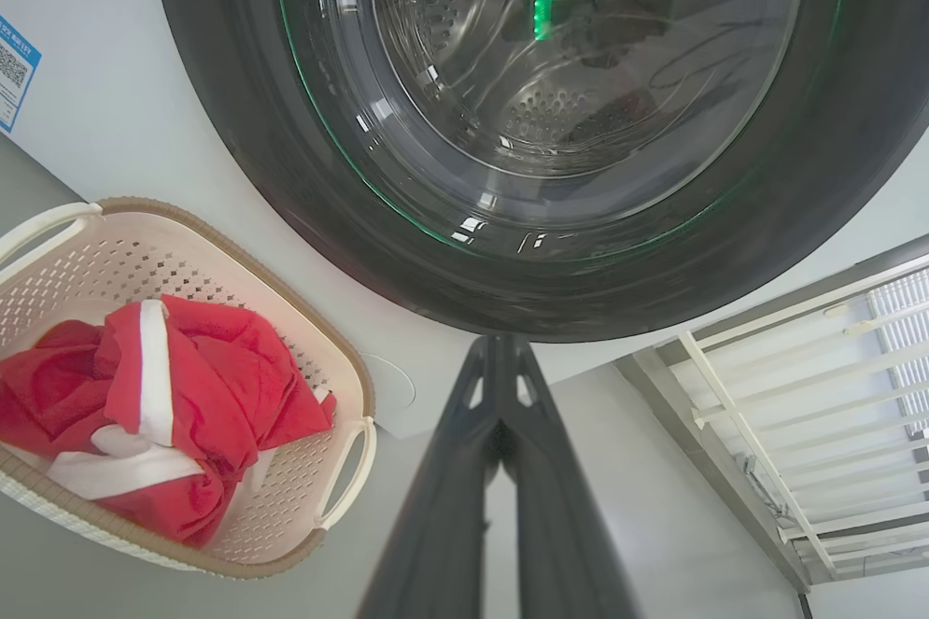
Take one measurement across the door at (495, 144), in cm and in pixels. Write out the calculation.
Physical size ≈ 49.1 cm
Edge pixels: (225, 144), (914, 144)
Apparent size = 914 - 225 = 689 px
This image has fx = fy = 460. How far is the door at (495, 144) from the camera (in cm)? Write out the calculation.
Distance = focal length × physical size / apparent size = 460 × 49.1 / 689 = 32.8 cm
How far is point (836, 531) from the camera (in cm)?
187.9
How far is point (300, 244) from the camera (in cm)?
44.1
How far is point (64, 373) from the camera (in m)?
0.350
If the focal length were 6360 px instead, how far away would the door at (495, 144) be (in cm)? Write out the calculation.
Distance = focal length × physical size / apparent size = 6360 × 49.1 / 689 = 453.2 cm
